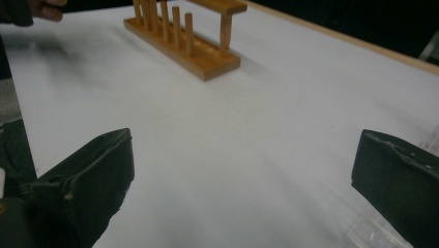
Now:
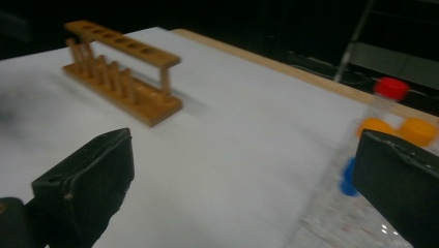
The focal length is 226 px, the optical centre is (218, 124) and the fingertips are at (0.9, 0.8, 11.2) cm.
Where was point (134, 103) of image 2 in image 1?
[189, 55]
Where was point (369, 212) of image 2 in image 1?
out of view
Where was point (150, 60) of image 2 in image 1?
[211, 4]
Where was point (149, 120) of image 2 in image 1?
[204, 72]
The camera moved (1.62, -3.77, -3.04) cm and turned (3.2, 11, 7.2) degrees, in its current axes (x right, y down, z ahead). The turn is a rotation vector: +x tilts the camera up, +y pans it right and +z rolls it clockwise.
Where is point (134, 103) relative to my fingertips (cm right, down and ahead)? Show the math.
Same point in image 1: (189, 55)
Lens distortion: small
With the camera's turn undone = (189, 55) rotated by (-3.2, -11, -7.2) degrees = (136, 73)
Disparity in y = 73 - 103 = -30 px
Pixels from centre = 73 - 124 = -51 px
Depth = (focal length * move down - pixels from centre * move ahead) / disparity = (226 * (-3.77) - (-51) * (-3.04)) / (-30) = (-852.02 - 155.04) / (-30) = -1007.06 / (-30) = 33.6 cm
Right of the camera: about -12.7 cm
Down from the camera: about -3.1 cm
Offset = (right, down, depth) - fingertips = (-12.7, -3.1, 33.6) - (0.9, 0.8, 11.2) = (-13.6, -3.9, 22.4) cm
If I closed now, would that point be between the fingertips? no
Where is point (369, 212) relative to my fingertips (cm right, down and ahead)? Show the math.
Same point in image 1: out of view, so can't triangulate
Depth by eye: about 16.0 cm
Right of the camera = (x - centre x) * depth / focal length = (369 - 218) * 16.0 / 226 = 10.7 cm
Down from the camera = (y - centre y) * depth / focal length = (212 - 124) * 16.0 / 226 = 6.2 cm
Offset = (right, down, depth) - fingertips = (10.7, 6.2, 16.0) - (0.9, 0.8, 11.2) = (9.8, 5.4, 4.8) cm
If I closed now, would that point be between the fingertips? no
